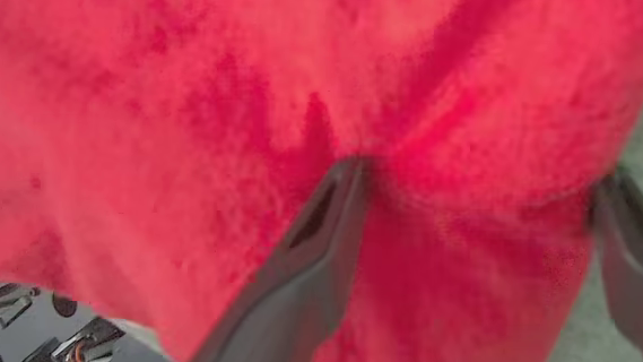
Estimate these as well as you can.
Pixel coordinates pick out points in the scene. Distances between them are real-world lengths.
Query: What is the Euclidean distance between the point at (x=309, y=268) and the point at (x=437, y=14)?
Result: Straight line: 2.0 in.
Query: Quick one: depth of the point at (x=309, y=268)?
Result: Approximately 3.4 in.
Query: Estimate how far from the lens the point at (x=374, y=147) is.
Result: Roughly 4.4 in from the viewpoint.
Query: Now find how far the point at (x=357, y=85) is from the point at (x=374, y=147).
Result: Somewhere around 0.5 in.
